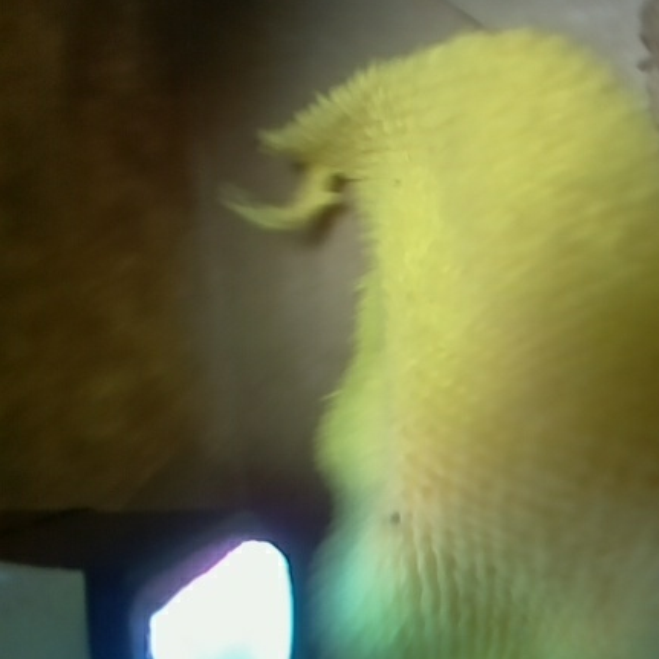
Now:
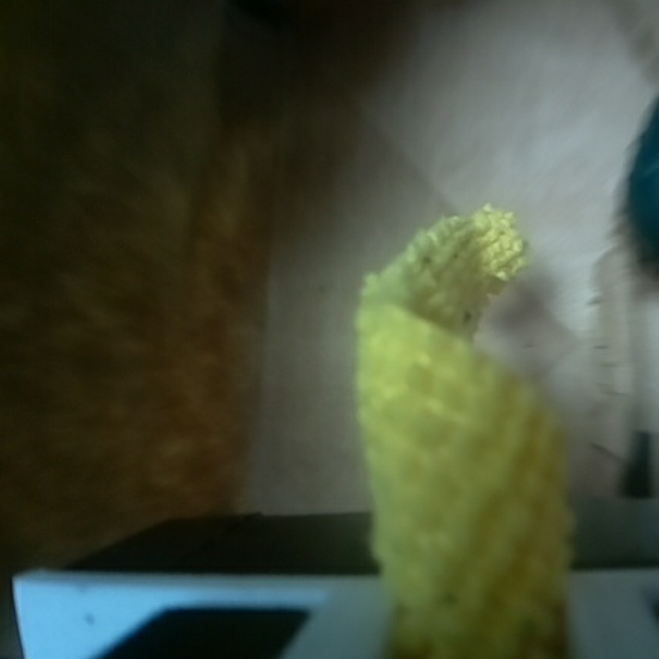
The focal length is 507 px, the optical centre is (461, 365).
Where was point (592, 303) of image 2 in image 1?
[644, 63]
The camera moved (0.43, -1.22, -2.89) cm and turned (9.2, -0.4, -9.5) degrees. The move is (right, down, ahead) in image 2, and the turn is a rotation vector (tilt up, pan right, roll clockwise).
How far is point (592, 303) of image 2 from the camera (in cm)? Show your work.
In image 1: (644, 63)
Lens distortion: too large to triangulate
Depth ≈ 9.7 cm
